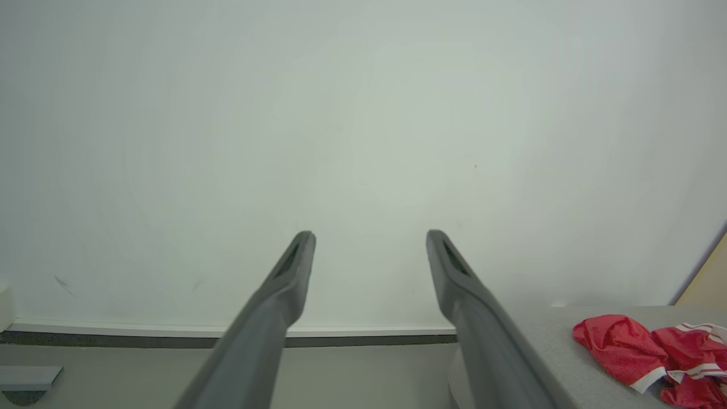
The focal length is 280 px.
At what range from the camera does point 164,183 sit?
53.3 cm

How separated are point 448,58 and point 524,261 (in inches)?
26.14

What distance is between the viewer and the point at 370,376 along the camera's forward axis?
2.499ft

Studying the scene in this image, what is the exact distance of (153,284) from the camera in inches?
24.05

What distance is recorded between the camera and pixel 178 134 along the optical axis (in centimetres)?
50.6

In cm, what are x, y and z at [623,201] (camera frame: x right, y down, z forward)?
(85.6, -4.9, 89.6)

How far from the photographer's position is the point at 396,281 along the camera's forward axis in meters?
0.79

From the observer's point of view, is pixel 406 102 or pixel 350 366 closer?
pixel 406 102

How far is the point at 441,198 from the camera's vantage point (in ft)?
2.33

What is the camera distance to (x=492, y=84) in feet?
2.04

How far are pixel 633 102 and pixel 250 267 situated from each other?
1110mm

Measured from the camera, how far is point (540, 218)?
32.71 inches

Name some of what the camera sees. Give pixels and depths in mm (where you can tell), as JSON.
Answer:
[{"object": "seat", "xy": [539, 347]}, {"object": "clothing", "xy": [625, 353], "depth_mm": 444}, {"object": "wall", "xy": [371, 238], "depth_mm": 707}]

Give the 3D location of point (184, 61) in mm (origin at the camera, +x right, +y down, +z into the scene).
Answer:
(-310, -267, 461)

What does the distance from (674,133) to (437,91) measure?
2.814ft

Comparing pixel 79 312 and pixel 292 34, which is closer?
pixel 292 34

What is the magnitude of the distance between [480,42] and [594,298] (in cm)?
109.9

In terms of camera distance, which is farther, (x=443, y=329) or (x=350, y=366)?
(x=443, y=329)
